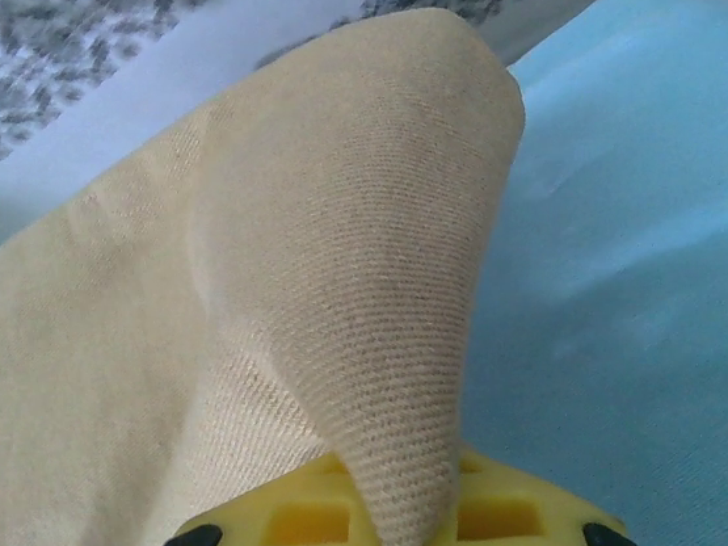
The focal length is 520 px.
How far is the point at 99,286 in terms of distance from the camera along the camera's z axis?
206 mm

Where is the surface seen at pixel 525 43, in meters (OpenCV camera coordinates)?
(0.127, -0.181, 0.401)

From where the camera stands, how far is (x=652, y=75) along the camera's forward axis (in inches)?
9.00

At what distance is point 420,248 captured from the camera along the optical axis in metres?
0.084

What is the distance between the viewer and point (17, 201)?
448 mm

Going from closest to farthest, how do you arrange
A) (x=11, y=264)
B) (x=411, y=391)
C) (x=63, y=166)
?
1. (x=411, y=391)
2. (x=11, y=264)
3. (x=63, y=166)

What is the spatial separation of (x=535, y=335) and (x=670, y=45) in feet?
0.473

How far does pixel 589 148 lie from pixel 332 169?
194 millimetres

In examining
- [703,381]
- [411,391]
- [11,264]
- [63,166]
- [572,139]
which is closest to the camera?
[411,391]

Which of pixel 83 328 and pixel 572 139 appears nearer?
pixel 83 328

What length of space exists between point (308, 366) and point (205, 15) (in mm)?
319

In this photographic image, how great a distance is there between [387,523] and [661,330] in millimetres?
186

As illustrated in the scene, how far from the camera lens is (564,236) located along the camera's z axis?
24.4 centimetres

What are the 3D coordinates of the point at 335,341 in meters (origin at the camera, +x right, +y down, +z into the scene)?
(-0.004, 0.010, 0.074)

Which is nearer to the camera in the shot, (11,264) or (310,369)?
(310,369)

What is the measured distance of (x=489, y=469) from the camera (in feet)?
0.256

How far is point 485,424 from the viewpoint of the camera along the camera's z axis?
230 millimetres

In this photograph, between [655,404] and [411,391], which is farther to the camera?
[655,404]

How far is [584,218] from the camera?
24.0cm

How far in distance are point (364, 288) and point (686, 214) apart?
188 millimetres

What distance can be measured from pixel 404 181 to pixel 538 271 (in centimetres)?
17.7

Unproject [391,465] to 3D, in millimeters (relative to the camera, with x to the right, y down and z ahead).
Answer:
(4, 25, 66)

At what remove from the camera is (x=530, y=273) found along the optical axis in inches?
9.84
